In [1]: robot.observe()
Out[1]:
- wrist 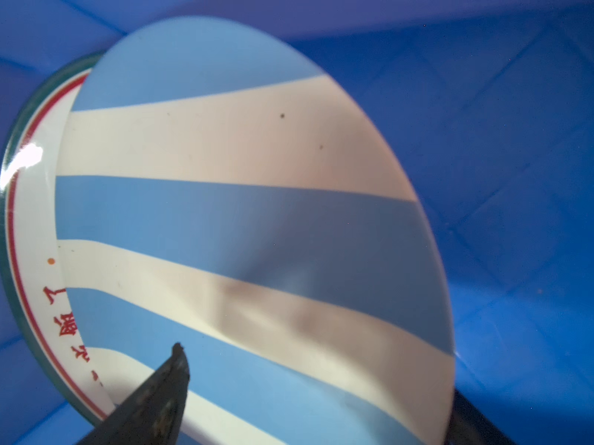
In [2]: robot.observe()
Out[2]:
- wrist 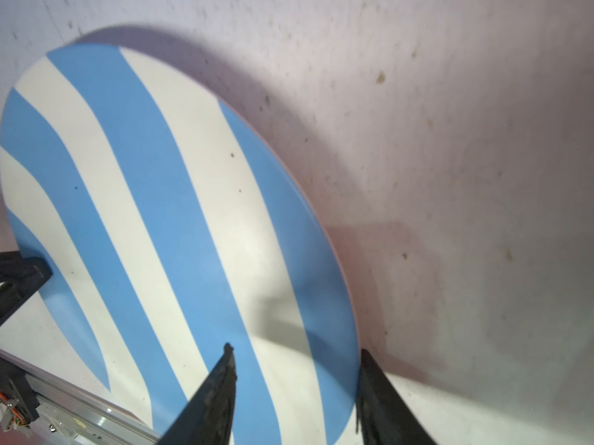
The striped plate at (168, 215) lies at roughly 3.8 inches from the camera.
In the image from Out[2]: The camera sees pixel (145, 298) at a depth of 4.9 inches.
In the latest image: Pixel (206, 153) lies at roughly 3.2 inches from the camera.
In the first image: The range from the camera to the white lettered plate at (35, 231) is 5.7 inches.
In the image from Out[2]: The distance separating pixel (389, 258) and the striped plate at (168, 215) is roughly 3.3 inches.
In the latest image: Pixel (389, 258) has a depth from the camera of 3.2 inches.
